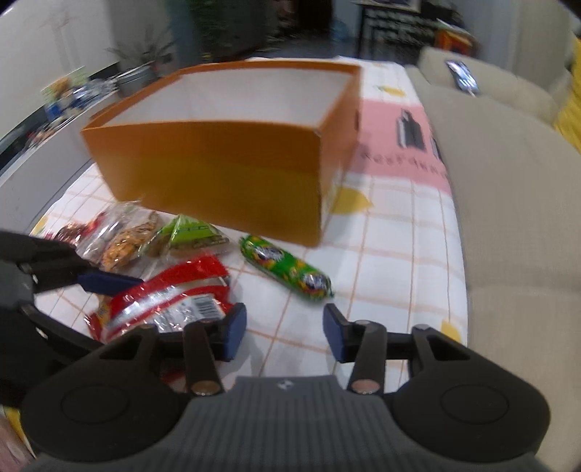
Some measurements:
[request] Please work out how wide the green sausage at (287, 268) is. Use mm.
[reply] It measures about 23 mm.
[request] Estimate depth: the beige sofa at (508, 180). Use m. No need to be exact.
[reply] Roughly 0.30 m from the viewpoint.
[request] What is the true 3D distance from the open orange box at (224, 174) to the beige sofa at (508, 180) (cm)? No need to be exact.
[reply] approx 40 cm
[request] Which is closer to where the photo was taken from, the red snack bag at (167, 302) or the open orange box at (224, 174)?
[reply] Should be the red snack bag.
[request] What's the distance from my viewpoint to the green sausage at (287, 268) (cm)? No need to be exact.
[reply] The depth is 20 cm.
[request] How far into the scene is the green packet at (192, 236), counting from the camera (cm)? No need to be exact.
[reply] About 21 cm from the camera.
